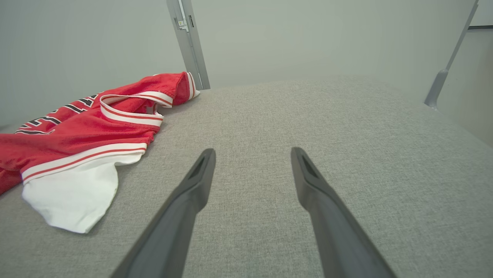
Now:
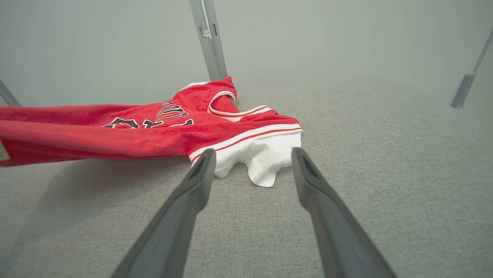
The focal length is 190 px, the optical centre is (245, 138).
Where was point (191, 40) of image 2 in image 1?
[166, 32]
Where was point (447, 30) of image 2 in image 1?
[422, 28]
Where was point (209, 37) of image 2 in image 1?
[186, 29]
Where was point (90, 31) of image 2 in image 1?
[54, 20]
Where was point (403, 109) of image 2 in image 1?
[378, 107]
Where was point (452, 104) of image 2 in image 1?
[425, 101]
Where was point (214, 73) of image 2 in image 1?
[192, 67]
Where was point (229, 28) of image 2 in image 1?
[206, 20]
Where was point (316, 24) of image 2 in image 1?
[296, 19]
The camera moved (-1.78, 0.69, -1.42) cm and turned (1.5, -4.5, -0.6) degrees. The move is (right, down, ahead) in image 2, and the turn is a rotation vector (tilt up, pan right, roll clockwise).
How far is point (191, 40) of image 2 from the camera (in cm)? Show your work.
Match in image 1: (166, 32)
Lens distortion: small
Without the rotation = (166, 32) rotated by (-1.5, 4.5, 0.6) degrees = (185, 41)
Parallax in x = 185 - 191 = -6 px, too small to triangulate
Estimated depth ≈ 68.0 cm
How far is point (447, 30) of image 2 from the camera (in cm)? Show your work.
Match in image 1: (422, 28)
Lens distortion: too large to triangulate
Estimated depth ≈ 61.2 cm
